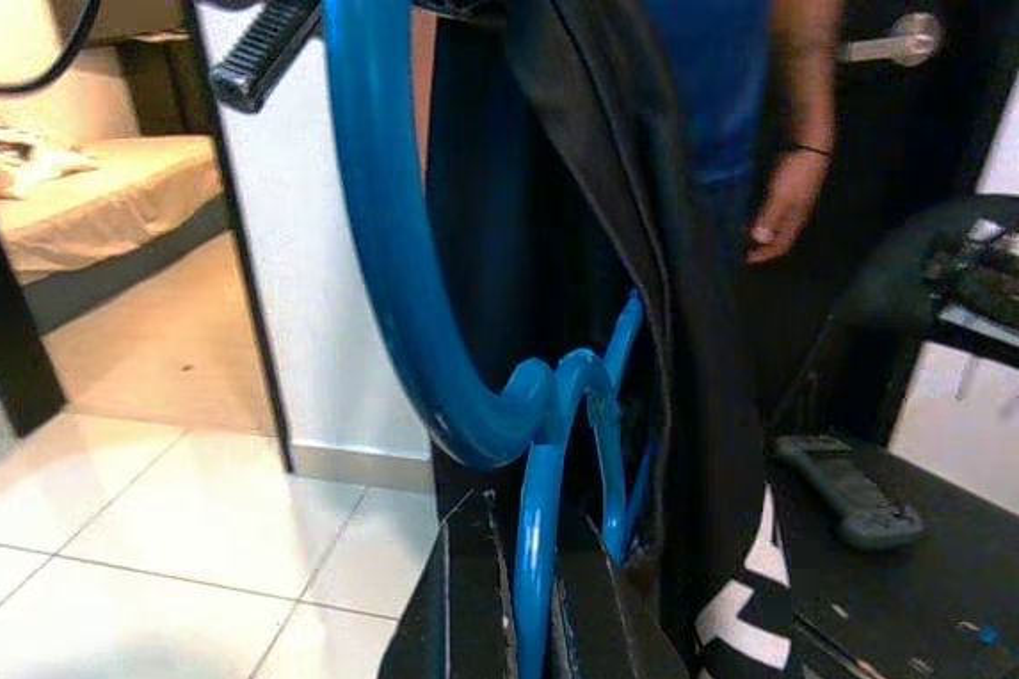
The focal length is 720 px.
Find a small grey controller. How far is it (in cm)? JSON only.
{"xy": [879, 523], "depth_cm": 79.3}
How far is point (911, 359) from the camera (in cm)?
105.5
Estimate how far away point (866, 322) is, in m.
0.889
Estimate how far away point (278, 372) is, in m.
1.354
